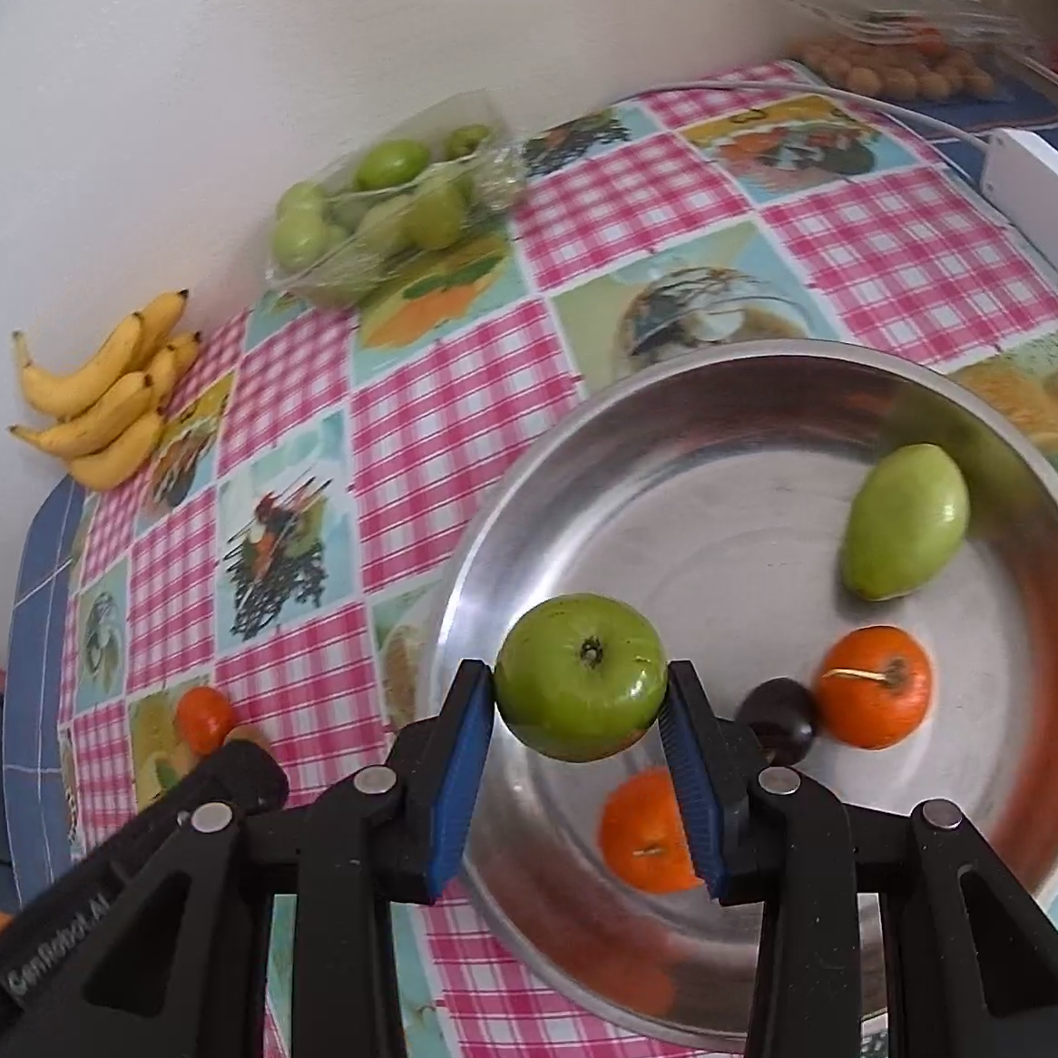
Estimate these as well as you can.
(1) Let me know whether the green fruit at (582, 676) exceeds 8 centimetres in width.
Solution: No.
(2) Tell me which of the green fruit at (582, 676) and the green apple at (400, 161) is more distant from the lens.
Solution: That would be the green apple.
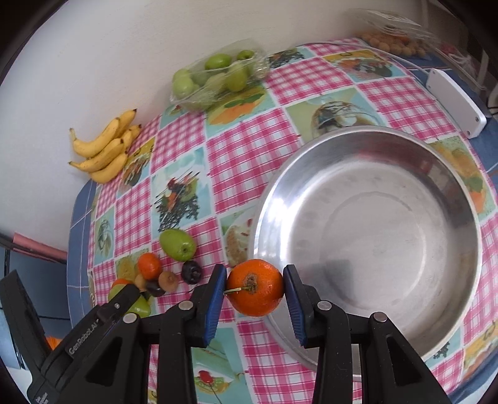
(3) Let me know whether the orange fruit at (261, 281) exceeds 2 centimetres in width.
Solution: Yes.
(4) Tell me which of the steel plate and the orange fruit at (261, 281) is more distant from the lens.
Solution: That would be the steel plate.
